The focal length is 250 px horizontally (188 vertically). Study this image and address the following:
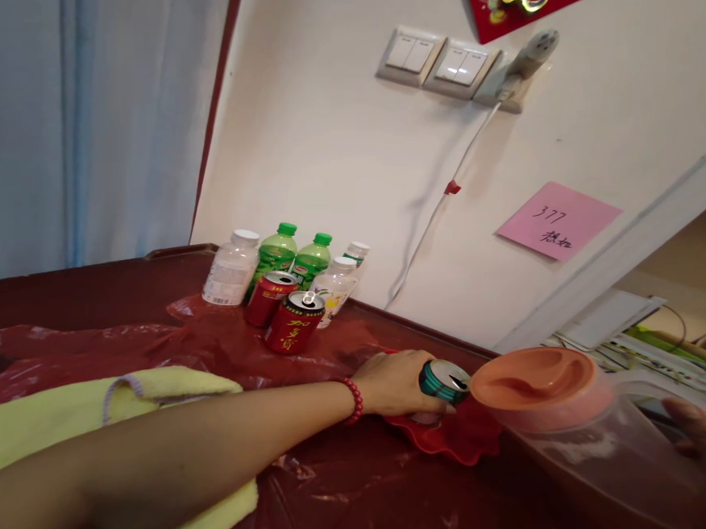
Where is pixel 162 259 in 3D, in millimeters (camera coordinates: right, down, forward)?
(-410, -14, 540)

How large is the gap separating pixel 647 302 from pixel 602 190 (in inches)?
13.33

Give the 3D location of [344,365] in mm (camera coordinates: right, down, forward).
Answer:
(-13, 209, 386)

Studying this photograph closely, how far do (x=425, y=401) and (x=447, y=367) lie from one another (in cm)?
8.0

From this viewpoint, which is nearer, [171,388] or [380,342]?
[171,388]

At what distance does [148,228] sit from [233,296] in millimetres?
271

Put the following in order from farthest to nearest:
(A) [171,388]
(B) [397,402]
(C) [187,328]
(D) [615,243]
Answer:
(D) [615,243]
(C) [187,328]
(B) [397,402]
(A) [171,388]

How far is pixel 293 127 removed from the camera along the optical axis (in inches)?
20.22

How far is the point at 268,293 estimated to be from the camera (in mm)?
380

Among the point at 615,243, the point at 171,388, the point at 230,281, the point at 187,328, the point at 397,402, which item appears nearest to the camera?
the point at 171,388

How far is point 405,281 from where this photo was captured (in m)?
0.569

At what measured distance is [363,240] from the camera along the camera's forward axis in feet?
1.818

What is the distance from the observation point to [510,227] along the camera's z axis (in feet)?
1.620

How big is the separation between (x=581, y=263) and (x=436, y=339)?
343 mm

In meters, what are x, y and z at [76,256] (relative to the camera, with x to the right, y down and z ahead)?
(-0.472, -0.017, 0.425)

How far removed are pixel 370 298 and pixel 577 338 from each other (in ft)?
1.591

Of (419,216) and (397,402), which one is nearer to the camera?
(397,402)

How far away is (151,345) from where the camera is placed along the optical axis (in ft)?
1.012

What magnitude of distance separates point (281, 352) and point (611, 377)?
362 millimetres

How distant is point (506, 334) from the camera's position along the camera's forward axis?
22.59 inches

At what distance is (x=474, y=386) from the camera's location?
0.928 feet

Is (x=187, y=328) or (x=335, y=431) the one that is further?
(x=187, y=328)

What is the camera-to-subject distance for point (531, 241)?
49.4 centimetres
